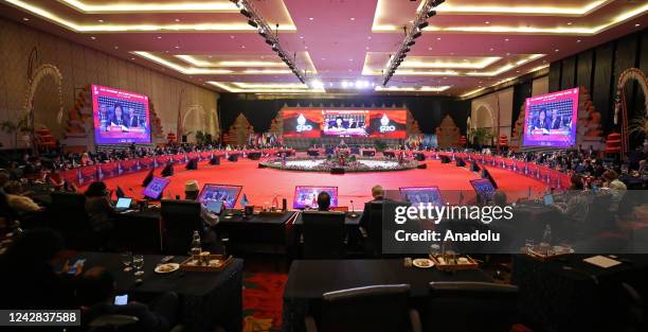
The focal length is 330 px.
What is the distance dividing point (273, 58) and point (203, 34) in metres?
4.81

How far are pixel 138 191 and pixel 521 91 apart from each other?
19.1m

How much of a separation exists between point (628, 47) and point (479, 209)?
429 inches

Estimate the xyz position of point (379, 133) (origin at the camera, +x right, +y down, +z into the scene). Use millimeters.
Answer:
(4235, -2501, 25391)

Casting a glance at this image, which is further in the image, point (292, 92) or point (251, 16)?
point (292, 92)

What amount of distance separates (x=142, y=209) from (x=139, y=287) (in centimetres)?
282

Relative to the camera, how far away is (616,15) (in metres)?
9.04

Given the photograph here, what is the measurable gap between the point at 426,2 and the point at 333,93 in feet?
63.1

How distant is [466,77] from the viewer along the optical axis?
59.9 feet

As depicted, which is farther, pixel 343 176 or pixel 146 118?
pixel 146 118

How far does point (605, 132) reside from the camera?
38.1 feet

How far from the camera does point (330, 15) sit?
859cm

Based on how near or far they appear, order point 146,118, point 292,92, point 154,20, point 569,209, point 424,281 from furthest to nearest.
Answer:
point 292,92, point 146,118, point 154,20, point 569,209, point 424,281

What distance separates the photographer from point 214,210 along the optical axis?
4457 mm

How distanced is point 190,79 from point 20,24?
31.9 feet

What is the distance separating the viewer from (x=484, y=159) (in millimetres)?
16031

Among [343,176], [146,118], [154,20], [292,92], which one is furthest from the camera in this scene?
[292,92]

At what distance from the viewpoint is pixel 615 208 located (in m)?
4.93

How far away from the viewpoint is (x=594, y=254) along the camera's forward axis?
2.78 metres

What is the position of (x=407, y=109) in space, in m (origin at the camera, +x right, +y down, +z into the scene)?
(6.32, -4.27, 25.33)

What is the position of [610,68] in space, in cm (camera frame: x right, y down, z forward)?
(964, -328, 1122)

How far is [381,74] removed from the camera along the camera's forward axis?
18.6 m

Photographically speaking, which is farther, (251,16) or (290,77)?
(290,77)
